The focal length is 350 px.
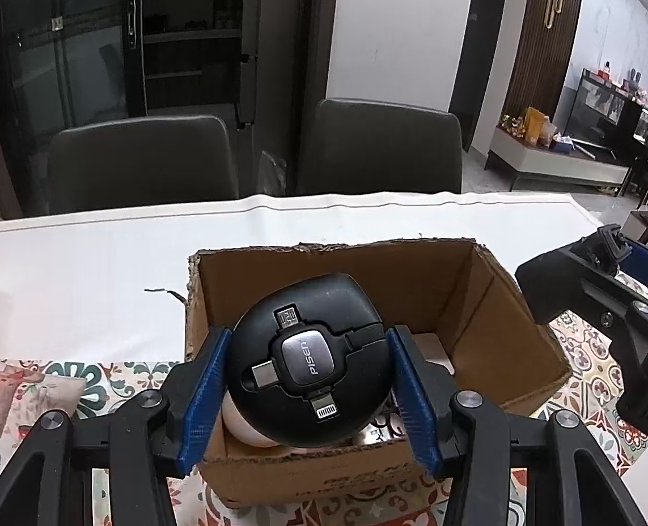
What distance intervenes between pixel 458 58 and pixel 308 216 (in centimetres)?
125.5

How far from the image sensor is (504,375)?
0.820ft

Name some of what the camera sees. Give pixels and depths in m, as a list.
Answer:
- open cardboard box [494,313]: 0.265 m

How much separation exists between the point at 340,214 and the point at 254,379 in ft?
1.557

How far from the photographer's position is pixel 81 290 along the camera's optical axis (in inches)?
14.51

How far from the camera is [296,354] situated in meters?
0.098

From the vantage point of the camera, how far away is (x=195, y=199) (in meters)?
0.579

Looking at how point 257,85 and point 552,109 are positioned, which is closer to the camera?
point 257,85

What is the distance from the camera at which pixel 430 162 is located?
2.549 feet

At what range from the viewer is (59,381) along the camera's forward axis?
240mm

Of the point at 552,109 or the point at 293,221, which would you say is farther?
the point at 552,109

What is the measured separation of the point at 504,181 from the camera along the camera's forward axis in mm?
2474

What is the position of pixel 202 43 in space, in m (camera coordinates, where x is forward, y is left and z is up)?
(2.430, 1.031, 1.884)

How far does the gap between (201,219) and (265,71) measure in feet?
3.738

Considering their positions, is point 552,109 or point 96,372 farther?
point 552,109

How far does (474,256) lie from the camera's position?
0.281 m

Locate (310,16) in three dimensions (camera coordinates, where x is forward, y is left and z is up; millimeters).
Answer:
(1099, 42, 950)

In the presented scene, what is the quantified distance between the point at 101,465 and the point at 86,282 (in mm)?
408
